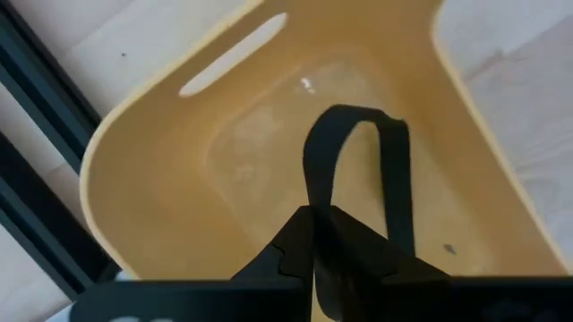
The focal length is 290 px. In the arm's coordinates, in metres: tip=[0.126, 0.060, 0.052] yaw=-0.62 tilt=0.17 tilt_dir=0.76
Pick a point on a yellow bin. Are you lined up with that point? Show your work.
Yellow bin: pixel (193, 192)
Spot straight below the gripper: (303, 179)
Offset right in the picture: about -0.061 m
Offset up in the picture: about -0.006 m
Picture right, in the arm's axes = (cos(yaw), sin(yaw)) = (cos(-0.62), sin(-0.62)) = (0.814, -0.581)
Picture up, in the arm's axes = (-sin(yaw), cos(yaw)) = (0.581, 0.814)
Move = offset right * picture right + offset up * picture up = -0.061 * (0.814, -0.581) + (-0.006) * (0.581, 0.814) = (-0.053, 0.031) m
Goal = tip + move = (0.126, 0.060) + (-0.053, 0.031) = (0.073, 0.091) m
Length of the move = sqrt((-0.053)^2 + 0.031^2) = 0.061 m
Lined up (within 0.02 m)? 0.061 >= 0.02, so no
